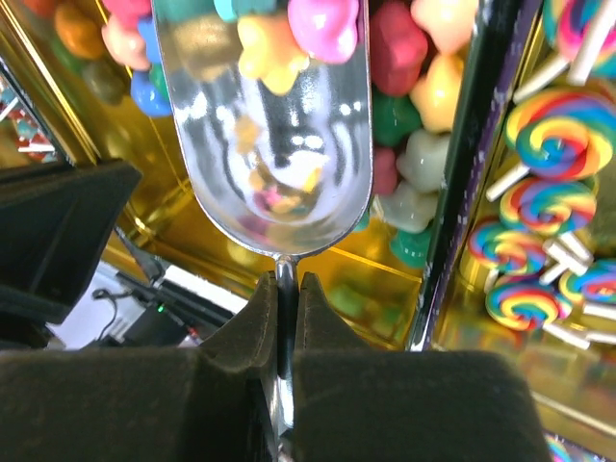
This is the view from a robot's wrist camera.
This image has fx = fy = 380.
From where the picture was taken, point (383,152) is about 14.4 cm away.
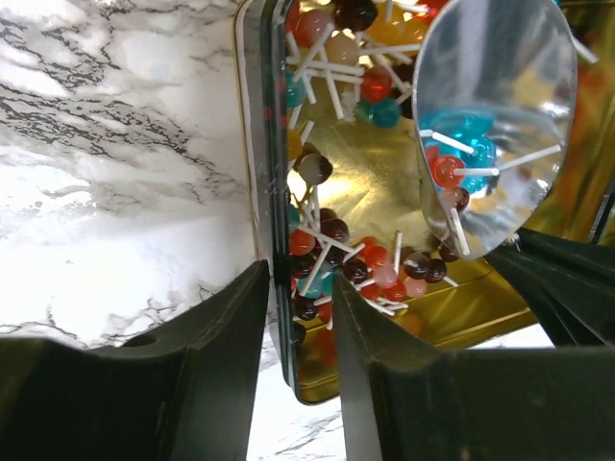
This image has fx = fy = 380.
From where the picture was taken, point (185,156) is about 15.7 cm away.
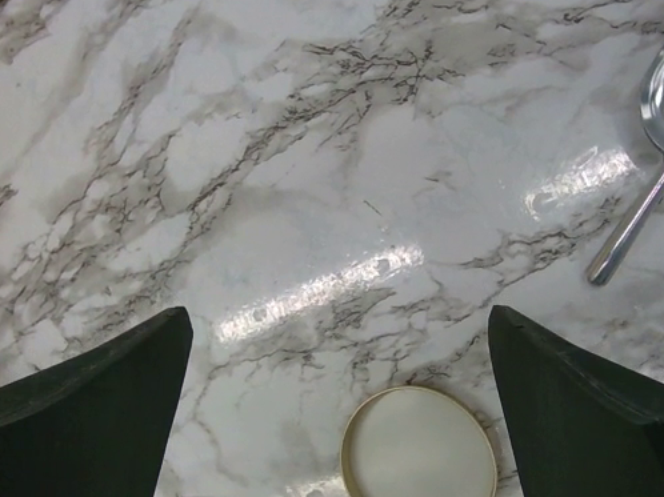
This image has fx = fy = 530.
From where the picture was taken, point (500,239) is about 26.8 cm away.
